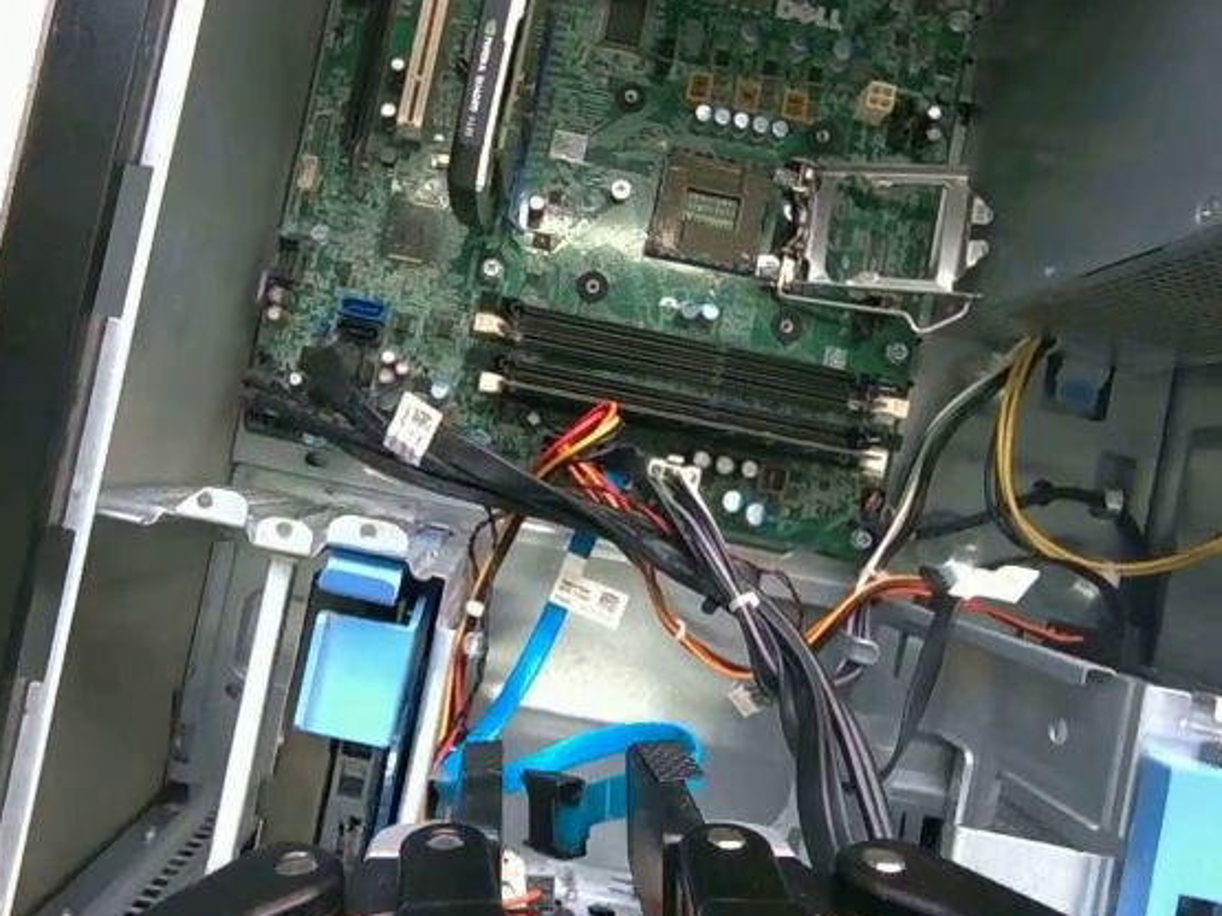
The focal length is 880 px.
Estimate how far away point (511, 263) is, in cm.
33.0
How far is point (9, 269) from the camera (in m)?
0.17
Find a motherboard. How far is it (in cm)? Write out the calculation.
Pixel: (696, 170)
Edge pixels: (314, 97), (974, 253)
Apparent size = √((974 - 314)² + (253 - 97)²) = 678 px
Actual size ≈ 24.7 cm
Depth = focal length · actual size / apparent size = 880 · 24.7 / 678 = 32.1 cm
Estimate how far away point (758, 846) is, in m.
0.11
